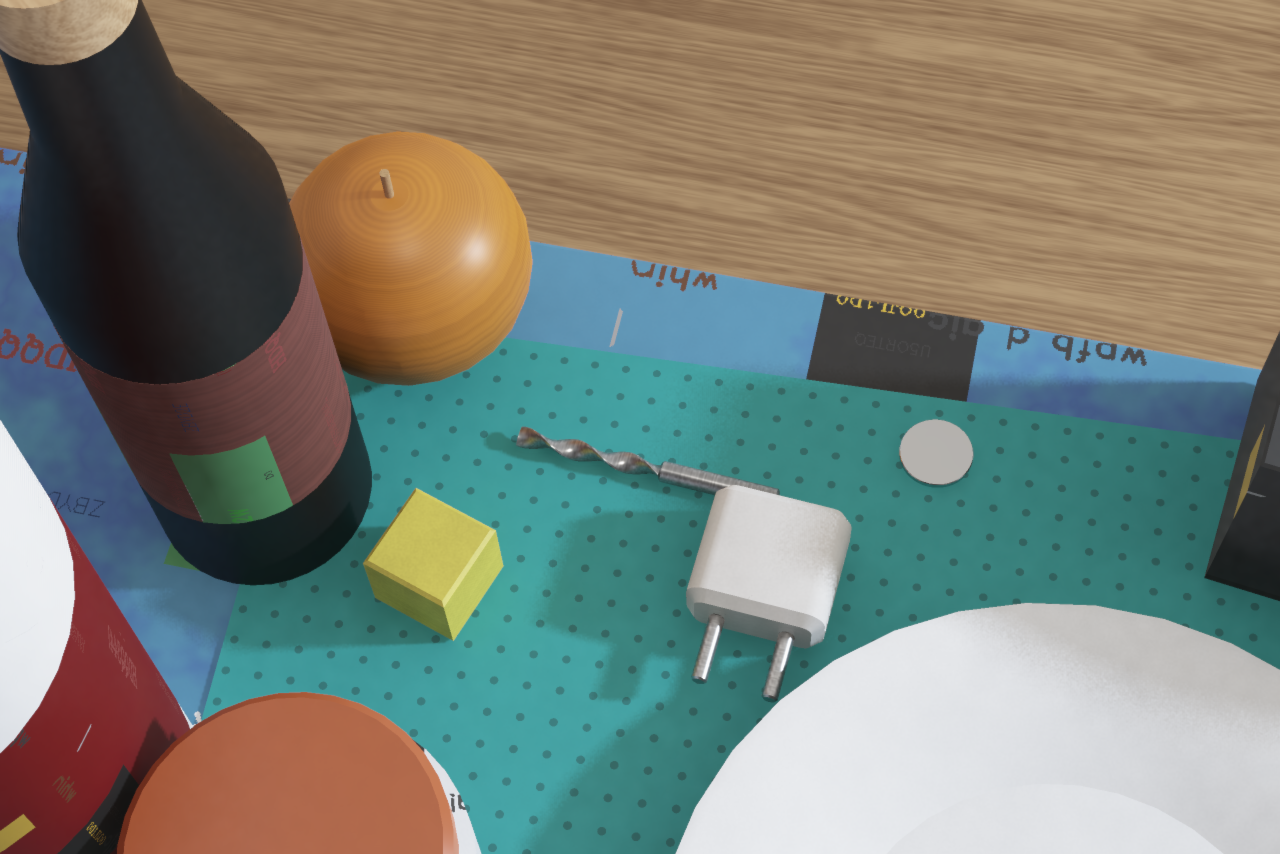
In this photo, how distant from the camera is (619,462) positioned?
60.5 cm

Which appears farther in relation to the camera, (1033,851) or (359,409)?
(359,409)

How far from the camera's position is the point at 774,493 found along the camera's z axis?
1.959ft

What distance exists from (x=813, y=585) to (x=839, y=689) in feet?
0.094

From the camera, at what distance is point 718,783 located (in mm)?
546

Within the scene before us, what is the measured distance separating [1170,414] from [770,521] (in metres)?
0.123

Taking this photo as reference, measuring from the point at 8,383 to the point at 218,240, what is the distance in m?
0.188

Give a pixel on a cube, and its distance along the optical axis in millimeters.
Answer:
[434, 563], 570 millimeters

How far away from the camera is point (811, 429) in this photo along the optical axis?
61.3 centimetres

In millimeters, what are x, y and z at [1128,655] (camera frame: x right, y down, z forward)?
(126, 59, 562)

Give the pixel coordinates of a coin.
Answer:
[936,453]

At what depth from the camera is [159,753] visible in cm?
49.1

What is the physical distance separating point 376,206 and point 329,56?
128.1cm

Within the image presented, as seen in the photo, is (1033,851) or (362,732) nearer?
(362,732)

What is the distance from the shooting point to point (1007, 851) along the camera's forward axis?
0.551m

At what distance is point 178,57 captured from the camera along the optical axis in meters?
1.821

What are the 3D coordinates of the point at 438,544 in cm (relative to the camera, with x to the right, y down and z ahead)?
(-5.3, 3.1, 57.2)

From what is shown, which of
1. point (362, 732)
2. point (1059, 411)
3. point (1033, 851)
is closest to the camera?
point (362, 732)

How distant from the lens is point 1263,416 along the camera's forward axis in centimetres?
55.9
